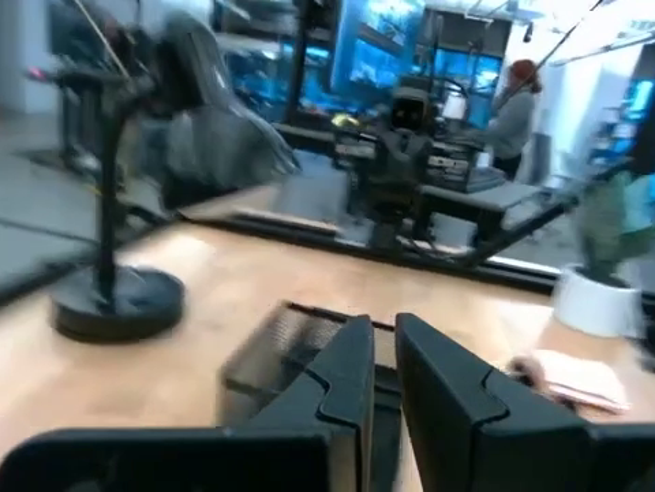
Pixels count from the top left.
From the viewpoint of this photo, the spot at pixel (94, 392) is 34.7cm away.
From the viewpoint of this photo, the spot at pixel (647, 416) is 43.0cm away.
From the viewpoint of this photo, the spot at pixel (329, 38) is 135.2cm away.
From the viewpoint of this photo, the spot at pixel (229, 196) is 34.3cm away.
